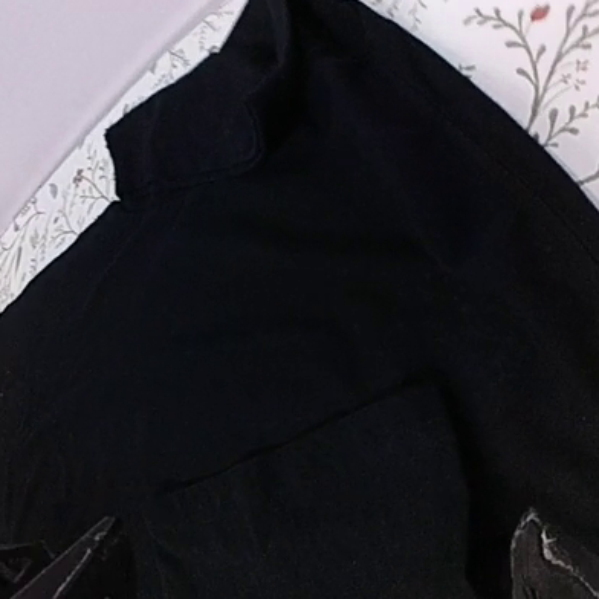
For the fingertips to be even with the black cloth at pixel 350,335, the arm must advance 4.3 in.
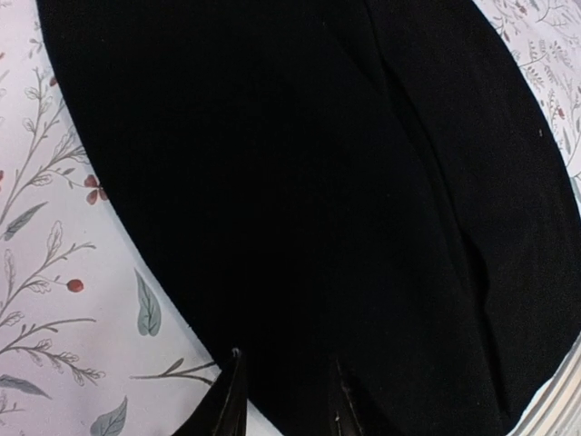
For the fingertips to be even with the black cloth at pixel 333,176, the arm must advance 2.2 in.
